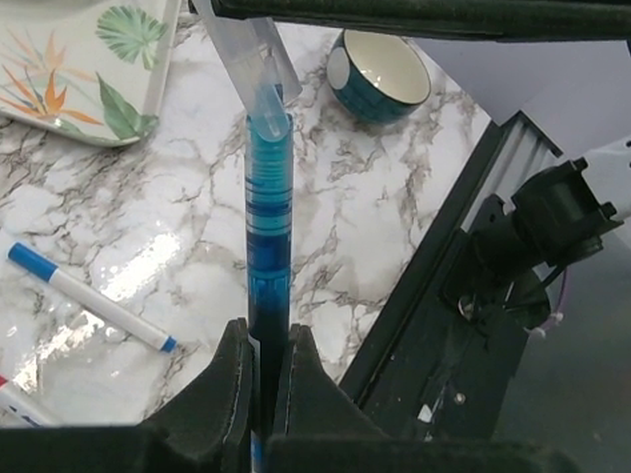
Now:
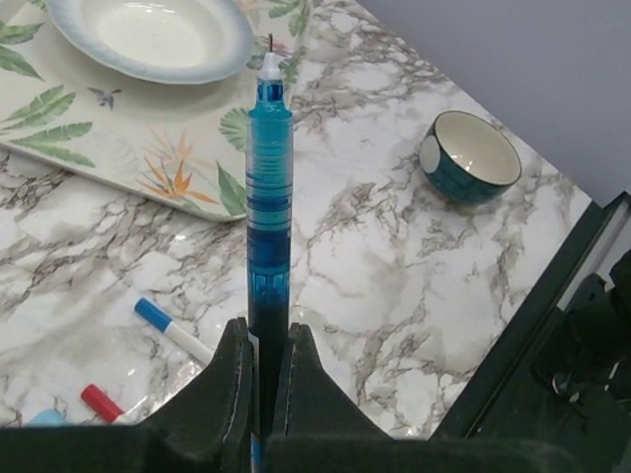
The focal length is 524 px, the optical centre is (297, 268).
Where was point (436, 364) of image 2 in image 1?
[350, 295]
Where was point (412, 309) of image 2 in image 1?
[324, 238]
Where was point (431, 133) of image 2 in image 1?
[339, 45]
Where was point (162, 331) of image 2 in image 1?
[46, 280]
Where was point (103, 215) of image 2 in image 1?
out of view
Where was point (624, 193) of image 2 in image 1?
[520, 112]
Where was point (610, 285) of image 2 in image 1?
[510, 207]
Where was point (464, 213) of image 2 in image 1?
[373, 134]
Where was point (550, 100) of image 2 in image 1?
hidden
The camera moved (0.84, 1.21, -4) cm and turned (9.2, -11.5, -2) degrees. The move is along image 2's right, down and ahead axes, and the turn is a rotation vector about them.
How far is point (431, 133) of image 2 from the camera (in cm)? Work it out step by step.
Match in image 1: (339, 45)
Lens distortion: small
Corrected for the turn = (339, 45) rotated by (-9.2, 11.5, 2) degrees = (449, 136)
Shift in x = 449 − 431 = 18 px
Pixels from centre = 449 − 297 = 152 px
Depth = (focal length × move right − pixels from centre × move ahead) ÷ shift = (524 × 0.84 − 152 × (-4)) ÷ 18 = (440.16 − (-608)) ÷ 18 = 1048.16 ÷ 18 = 58.2 cm
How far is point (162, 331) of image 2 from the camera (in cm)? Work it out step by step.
Match in image 1: (46, 280)
Lens distortion: small
Corrected for the turn = (46, 280) rotated by (-9.2, 11.5, 2) degrees = (161, 355)
Shift in y = 355 − 331 = 24 px
Pixels from centre = 355 − 268 = 87 px
Depth = (focal length × move down − pixels from centre × move ahead) ÷ shift = (524 × 1.21 − 87 × (-4)) ÷ 24 = (634.04 − (-348)) ÷ 24 = 982.04 ÷ 24 = 40.9 cm
